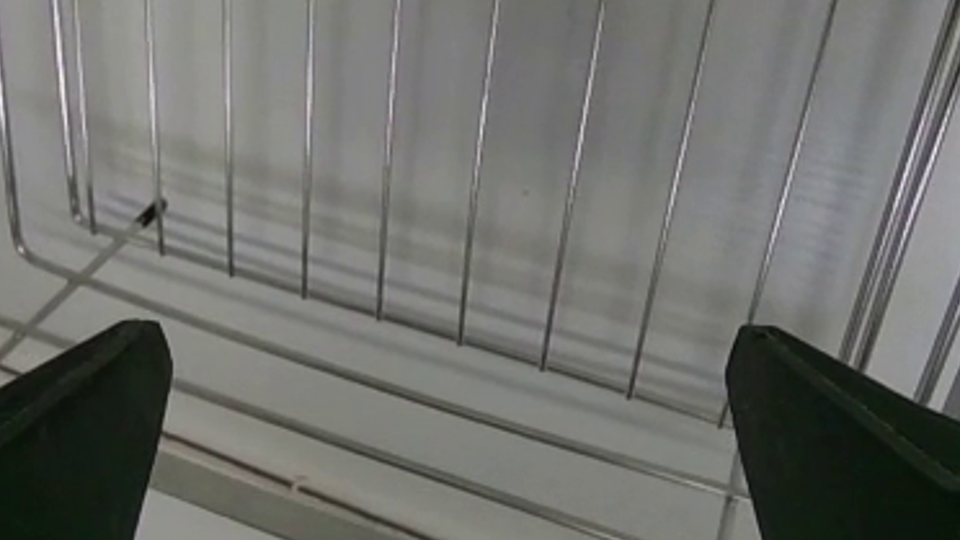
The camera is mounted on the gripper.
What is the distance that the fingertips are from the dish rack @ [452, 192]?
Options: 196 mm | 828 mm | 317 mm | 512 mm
196 mm
